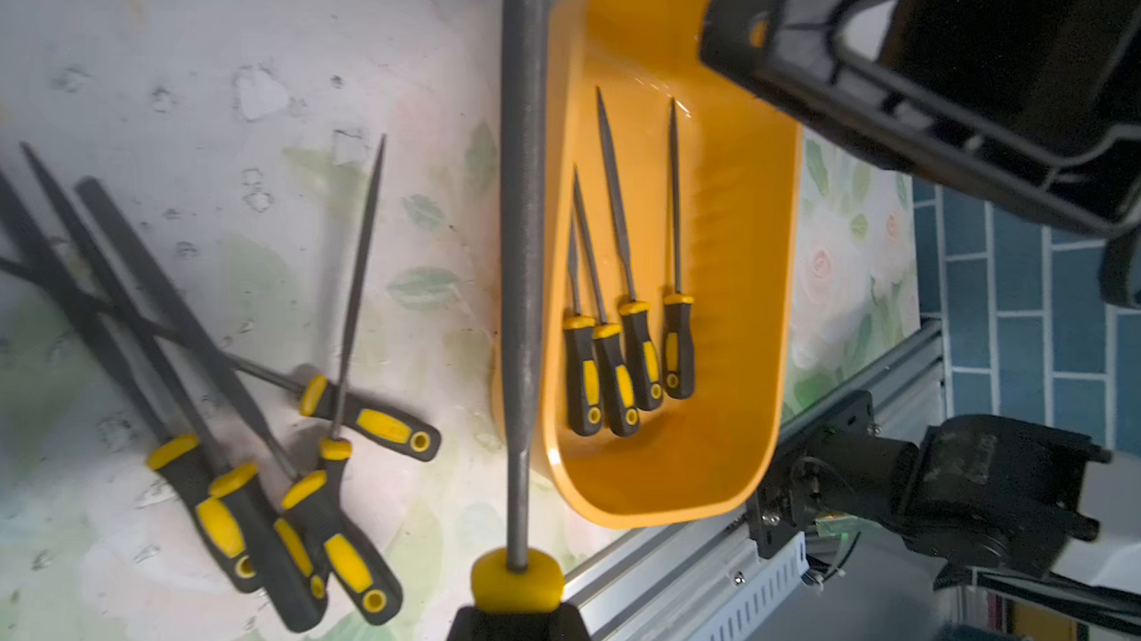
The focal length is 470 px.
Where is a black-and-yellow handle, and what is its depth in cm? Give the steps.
Location: (680, 364)
Opposite edges: (678, 293), (678, 398)
Size in pixels = 398 - 293 = 105 px
Actual size ≈ 6.1 cm
Distance = focal length · actual size / size in pixels = 470 · 6.1 / 105 = 27.3 cm
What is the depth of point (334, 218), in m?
0.193
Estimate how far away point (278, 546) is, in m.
0.165
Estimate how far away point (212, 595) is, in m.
0.177
